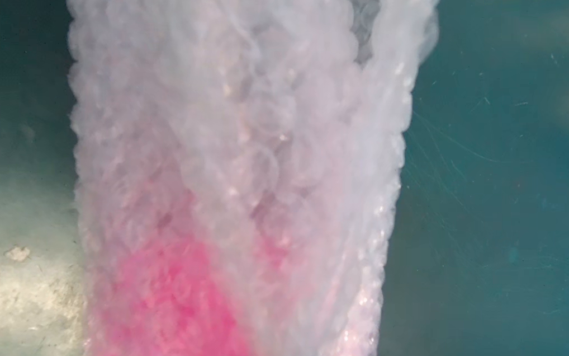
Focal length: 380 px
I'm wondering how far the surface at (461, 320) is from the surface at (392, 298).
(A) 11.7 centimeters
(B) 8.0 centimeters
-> B
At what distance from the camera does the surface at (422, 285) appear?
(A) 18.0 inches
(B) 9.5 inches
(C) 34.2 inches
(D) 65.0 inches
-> B
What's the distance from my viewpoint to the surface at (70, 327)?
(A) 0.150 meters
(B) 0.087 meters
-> A
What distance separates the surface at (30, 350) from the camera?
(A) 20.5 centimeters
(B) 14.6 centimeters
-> B
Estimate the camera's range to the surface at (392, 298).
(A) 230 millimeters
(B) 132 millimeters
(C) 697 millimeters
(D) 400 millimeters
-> A
